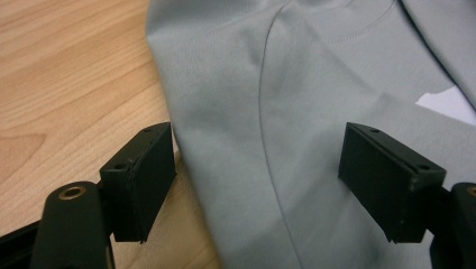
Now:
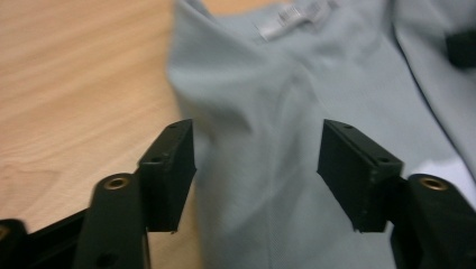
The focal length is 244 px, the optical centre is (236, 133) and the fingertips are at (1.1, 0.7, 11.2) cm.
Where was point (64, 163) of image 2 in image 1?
[50, 125]
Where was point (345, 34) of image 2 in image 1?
out of view
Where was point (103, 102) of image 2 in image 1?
[88, 63]
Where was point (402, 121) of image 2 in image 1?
[397, 58]
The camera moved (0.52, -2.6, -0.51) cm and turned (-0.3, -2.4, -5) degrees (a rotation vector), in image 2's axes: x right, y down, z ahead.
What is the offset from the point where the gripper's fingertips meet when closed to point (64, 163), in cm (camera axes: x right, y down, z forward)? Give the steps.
Same point in image 1: (50, 125)
Lens distortion: small
Corrected for the turn = (50, 125) rotated by (0.3, 2.4, 5) degrees = (67, 109)
Shift in y = 109 - 163 = -54 px
Pixels from centre = 109 - 133 = -24 px
Depth = (focal length * move down - pixels from centre * move ahead) / shift = (244 * (-2.6) - (-24) * (-0.51)) / (-54) = (-634.4 - 12.24) / (-54) = -646.64 / (-54) = 12.0 cm
Right of the camera = (x - centre x) * depth / focal length = (64 - 236) * 12.0 / 244 = -8.5 cm
Down from the camera = (y - centre y) * depth / focal length = (163 - 133) * 12.0 / 244 = 1.5 cm
From the fingertips = (right, down, depth) - fingertips = (-8.5, 1.5, 12.0) - (1.1, 0.7, 11.2) = (-9.6, 0.8, 0.8) cm
Would the fingertips close on that exact spot? no
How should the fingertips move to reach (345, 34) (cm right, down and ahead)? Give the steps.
Same point in image 1: out of view, so can't triangulate
Estimated depth ≈ 15.3 cm
Right of the camera = (x - centre x) * depth / focal length = (345 - 236) * 15.3 / 244 = 6.8 cm
Down from the camera = (y - centre y) * depth / focal length = (34 - 133) * 15.3 / 244 = -6.2 cm
From the fingertips = (right, down, depth) - fingertips = (6.8, -6.2, 15.3) - (1.1, 0.7, 11.2) = (5.7, -6.9, 4.1) cm
Would the fingertips close on that exact spot? no
